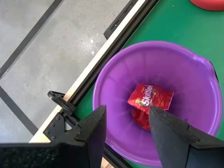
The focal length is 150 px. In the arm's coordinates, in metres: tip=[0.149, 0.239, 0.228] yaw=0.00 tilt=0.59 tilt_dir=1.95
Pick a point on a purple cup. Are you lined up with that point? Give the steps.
Purple cup: pixel (197, 80)
Going straight down, the gripper lands at: (144, 113)
Error right in the picture ≈ 0.080 m
Error up in the picture ≈ 0.046 m
Picture right, in the arm's axes = (cos(yaw), sin(yaw)) = (cos(0.00), sin(0.00)) = (1.000, 0.000)
Picture up, in the arm's axes = (-sin(yaw), cos(yaw)) = (0.000, 1.000)
Move = error right × picture right + error up × picture up = 0.080 × (1.000, 0.000) + 0.046 × (0.000, 1.000) = (0.080, 0.046) m
Goal = tip + move = (0.149, 0.239) + (0.080, 0.046) = (0.229, 0.285) m
Length of the move = √(0.080² + 0.046²) = 0.092 m
Lined up (within 0.02 m)? 0.092 ≥ 0.02, so no
